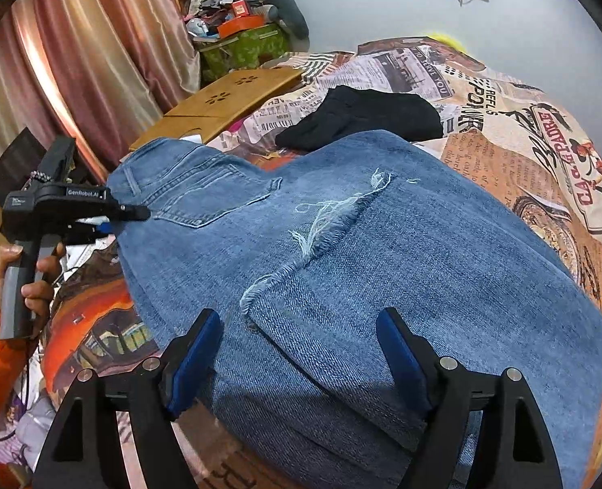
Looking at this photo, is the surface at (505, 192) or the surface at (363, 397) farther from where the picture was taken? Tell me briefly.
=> The more distant is the surface at (505, 192).
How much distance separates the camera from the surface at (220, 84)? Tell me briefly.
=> Close to 70.1 cm.
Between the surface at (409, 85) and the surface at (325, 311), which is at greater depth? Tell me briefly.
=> Farther: the surface at (409, 85)
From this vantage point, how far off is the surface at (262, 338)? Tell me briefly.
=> The camera is 10.6 cm from the surface at (262, 338).
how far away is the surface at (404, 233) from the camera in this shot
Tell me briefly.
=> Close to 13.0 cm.
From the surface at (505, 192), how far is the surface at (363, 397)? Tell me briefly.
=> Just about 23.8 cm.
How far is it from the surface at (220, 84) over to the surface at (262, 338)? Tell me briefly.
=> 87.6 cm
